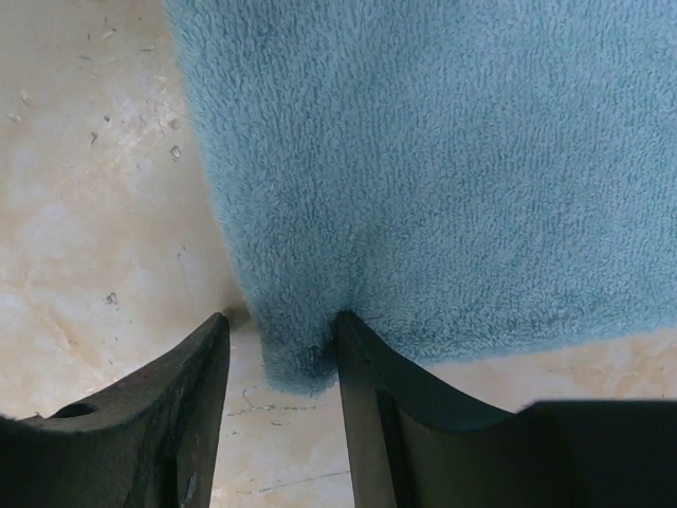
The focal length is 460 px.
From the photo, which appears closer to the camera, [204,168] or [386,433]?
[386,433]

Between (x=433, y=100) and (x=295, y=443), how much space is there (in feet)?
0.427

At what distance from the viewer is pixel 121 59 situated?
0.115 m

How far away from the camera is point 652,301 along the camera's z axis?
155 mm

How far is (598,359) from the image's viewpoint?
17.8 cm

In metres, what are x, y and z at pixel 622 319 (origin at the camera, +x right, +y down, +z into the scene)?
(0.092, 0.021, 0.157)

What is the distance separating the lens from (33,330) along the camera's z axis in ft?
0.459

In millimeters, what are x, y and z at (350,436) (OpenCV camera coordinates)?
(3, 45, 112)

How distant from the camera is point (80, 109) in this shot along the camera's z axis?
0.118 metres

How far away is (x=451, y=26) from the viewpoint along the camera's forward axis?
118mm

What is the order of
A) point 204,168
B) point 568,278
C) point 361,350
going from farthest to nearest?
point 568,278, point 204,168, point 361,350

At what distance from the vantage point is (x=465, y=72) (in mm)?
123

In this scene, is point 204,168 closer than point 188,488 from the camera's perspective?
No

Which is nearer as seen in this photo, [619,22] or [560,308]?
[619,22]

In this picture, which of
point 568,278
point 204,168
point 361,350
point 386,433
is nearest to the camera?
point 386,433

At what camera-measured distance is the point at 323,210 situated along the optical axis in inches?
5.19

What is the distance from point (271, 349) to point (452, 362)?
0.061m

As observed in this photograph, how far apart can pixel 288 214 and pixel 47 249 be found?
0.075 metres

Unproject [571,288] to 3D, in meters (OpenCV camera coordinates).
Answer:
(0.072, 0.011, 0.149)

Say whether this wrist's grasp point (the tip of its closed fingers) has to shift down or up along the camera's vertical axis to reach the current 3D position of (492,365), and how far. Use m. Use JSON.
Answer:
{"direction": "down", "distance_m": 0.019}

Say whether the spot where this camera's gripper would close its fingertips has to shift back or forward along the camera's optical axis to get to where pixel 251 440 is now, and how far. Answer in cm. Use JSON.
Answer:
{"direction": "forward", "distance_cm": 2.1}

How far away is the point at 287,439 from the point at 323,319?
5.9 centimetres

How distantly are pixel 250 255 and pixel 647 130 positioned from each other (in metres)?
0.118

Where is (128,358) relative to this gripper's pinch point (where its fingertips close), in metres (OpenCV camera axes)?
(-0.054, 0.014, 0.001)

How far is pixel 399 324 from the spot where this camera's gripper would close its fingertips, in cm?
3.7

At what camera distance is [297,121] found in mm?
122

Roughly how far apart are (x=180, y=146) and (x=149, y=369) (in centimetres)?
6.5
